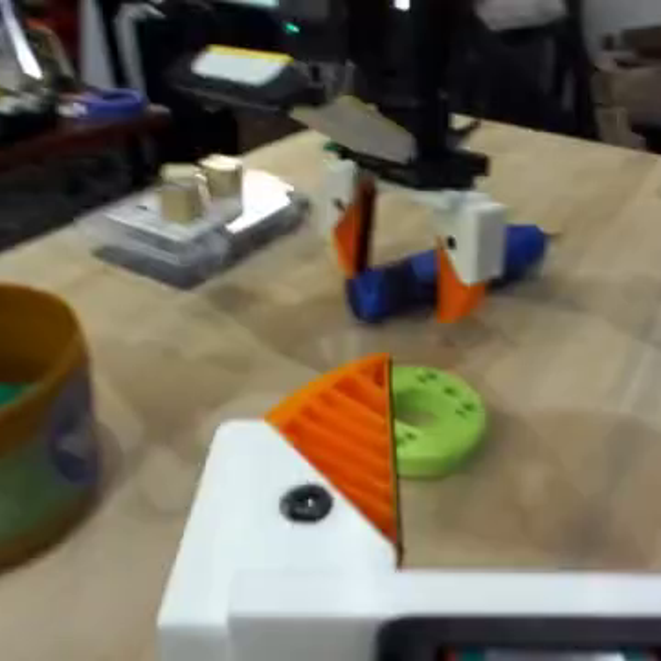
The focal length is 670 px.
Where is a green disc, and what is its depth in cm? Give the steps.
Pixel: (439, 412)
Edges: (438, 371), (438, 476)
Size in pixels = 476 − 371 = 105 px
Actual size ≈ 7.5 cm
Distance = focal length × actual size / size in pixels = 670 × 7.5 / 105 = 47.9 cm
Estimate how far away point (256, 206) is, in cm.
72.6
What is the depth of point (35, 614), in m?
0.362
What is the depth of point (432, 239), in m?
0.746
